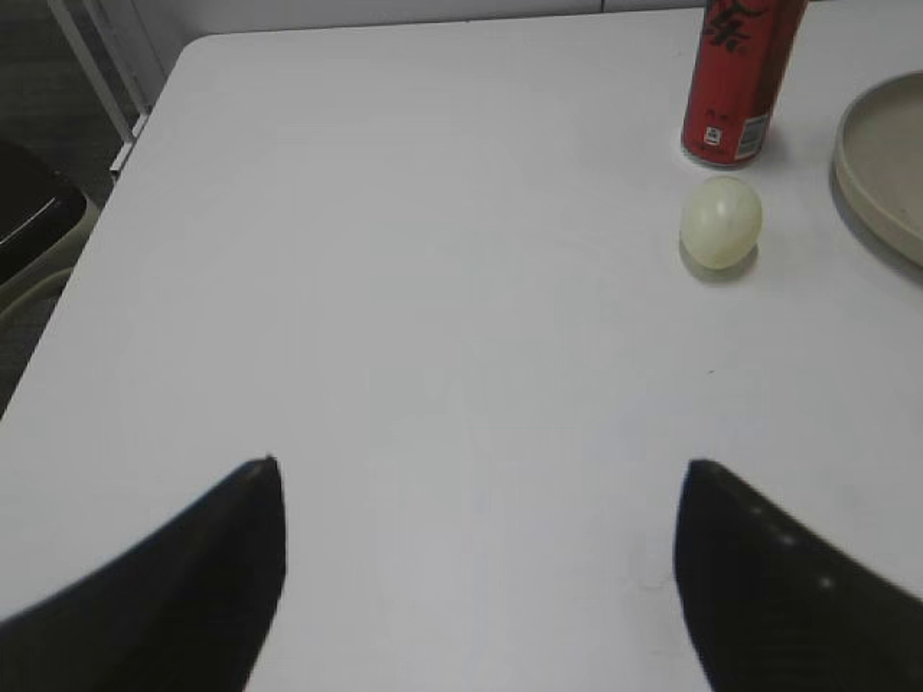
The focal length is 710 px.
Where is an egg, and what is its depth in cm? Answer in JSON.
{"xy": [721, 222], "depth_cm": 39.8}
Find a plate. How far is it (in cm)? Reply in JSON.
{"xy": [873, 165], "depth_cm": 45.3}
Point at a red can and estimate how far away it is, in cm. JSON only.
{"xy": [739, 78], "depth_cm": 43.3}
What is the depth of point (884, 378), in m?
0.368
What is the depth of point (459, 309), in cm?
42.1
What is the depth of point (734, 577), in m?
0.096
